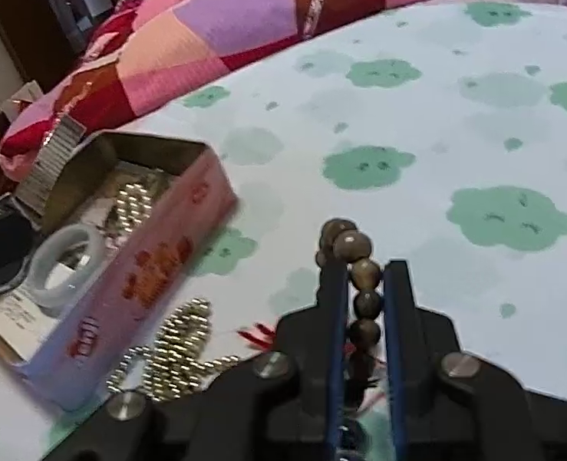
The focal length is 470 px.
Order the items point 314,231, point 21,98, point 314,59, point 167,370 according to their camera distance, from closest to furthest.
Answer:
point 167,370 → point 314,231 → point 314,59 → point 21,98

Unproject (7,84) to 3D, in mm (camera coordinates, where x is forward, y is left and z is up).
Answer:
(2812, 2005, 921)

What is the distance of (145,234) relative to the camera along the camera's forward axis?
0.275 meters

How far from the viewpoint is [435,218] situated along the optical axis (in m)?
0.251

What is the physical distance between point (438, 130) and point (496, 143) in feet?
0.145

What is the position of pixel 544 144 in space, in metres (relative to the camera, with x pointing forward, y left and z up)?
(0.250, -0.157, 0.049)

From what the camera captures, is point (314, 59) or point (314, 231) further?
point (314, 59)

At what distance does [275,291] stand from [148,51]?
784 millimetres

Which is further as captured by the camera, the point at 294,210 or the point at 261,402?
the point at 294,210

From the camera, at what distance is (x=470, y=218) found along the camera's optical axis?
24.0cm

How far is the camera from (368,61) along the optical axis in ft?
1.306

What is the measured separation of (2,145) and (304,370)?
1.089 m

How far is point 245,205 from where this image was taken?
32.8 centimetres

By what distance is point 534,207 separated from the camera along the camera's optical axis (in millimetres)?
225

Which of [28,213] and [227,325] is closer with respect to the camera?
[28,213]

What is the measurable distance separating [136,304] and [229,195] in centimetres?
10.4

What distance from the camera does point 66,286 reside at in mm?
294

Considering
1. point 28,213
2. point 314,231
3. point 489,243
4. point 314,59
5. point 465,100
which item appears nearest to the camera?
point 28,213

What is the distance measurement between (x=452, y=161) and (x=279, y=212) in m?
0.115

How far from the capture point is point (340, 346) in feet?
0.299

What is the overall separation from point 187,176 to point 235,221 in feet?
0.151

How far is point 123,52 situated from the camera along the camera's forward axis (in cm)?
93.1

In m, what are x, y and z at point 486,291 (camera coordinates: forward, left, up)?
(0.206, -0.094, -0.031)
